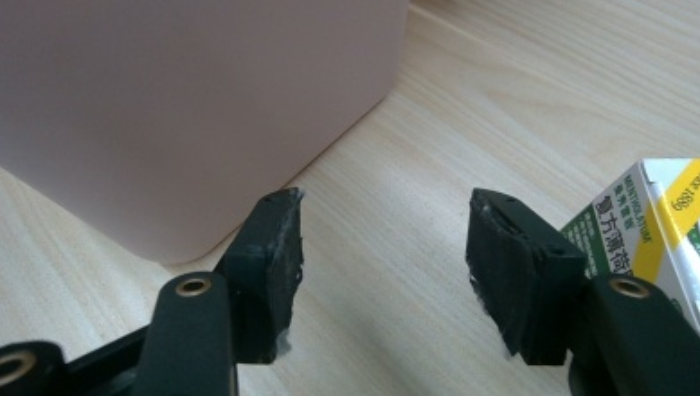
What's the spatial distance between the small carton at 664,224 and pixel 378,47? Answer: 115 millimeters
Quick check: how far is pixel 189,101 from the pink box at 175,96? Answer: 5 millimeters
